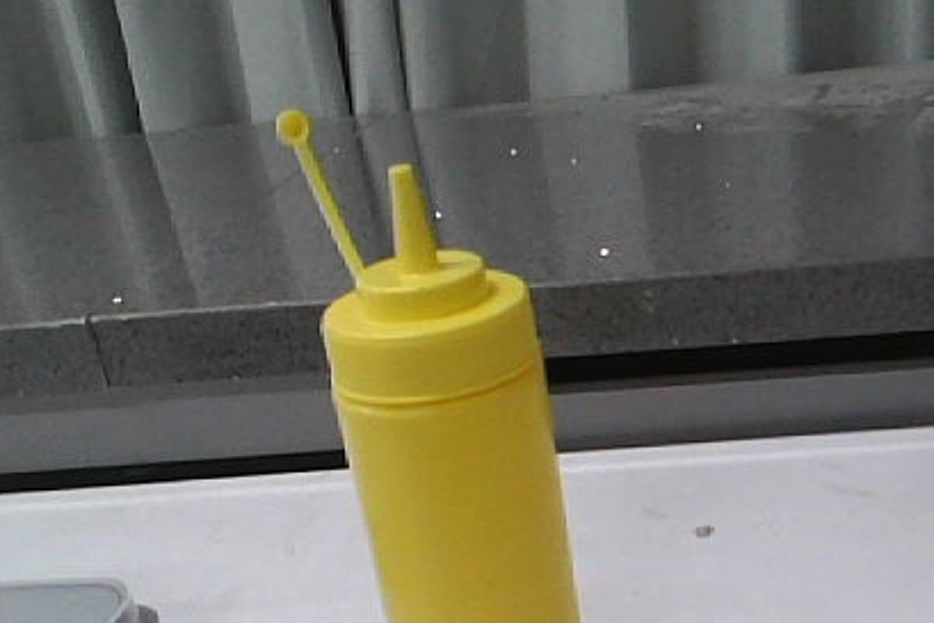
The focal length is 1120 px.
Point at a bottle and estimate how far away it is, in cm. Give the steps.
Pixel: (432, 348)
Edge pixels: (350, 461), (551, 419)
Size in pixels = sqrt((551 - 350)**2 + (461 - 419)**2) = 205 px
Actual size ~ 6.0 cm
Depth = focal length * actual size / size in pixels = 1120 * 6.0 / 205 = 32.8 cm
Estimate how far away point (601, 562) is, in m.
0.503
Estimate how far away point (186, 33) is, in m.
1.142
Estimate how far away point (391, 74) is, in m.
1.126
